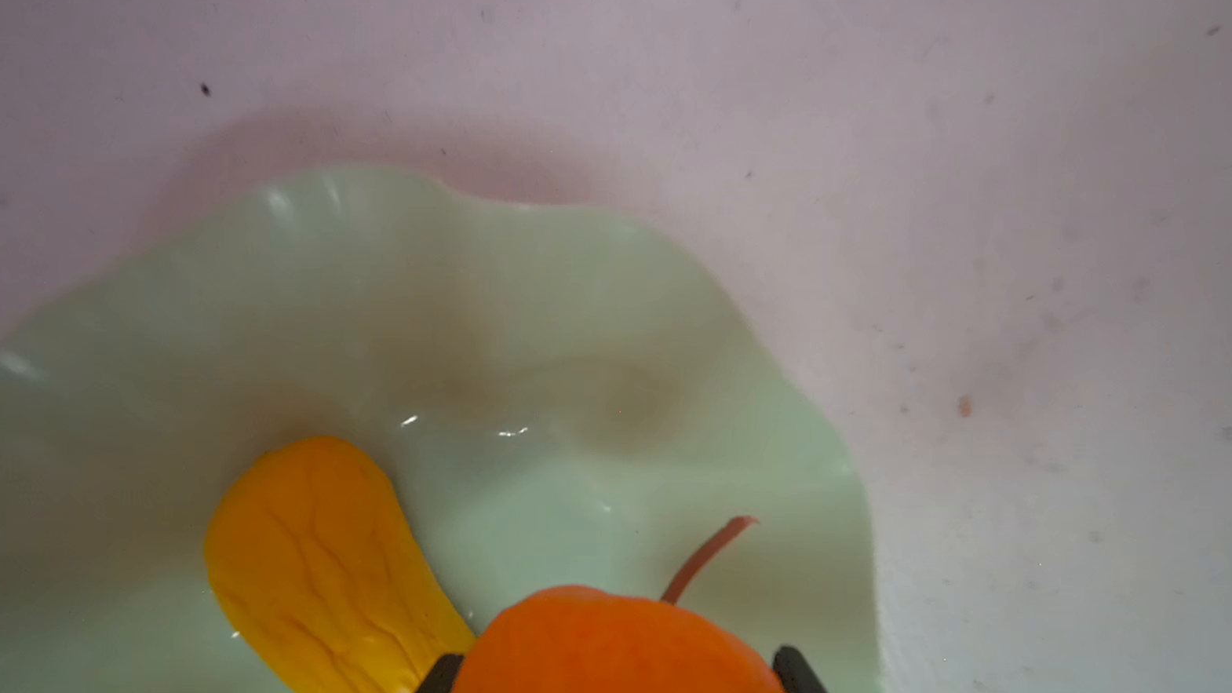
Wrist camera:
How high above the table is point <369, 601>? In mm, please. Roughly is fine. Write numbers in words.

forty millimetres

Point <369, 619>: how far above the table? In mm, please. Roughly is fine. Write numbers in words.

forty-one millimetres

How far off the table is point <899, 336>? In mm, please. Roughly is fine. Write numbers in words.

zero millimetres

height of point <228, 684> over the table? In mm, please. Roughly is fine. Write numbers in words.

eighteen millimetres

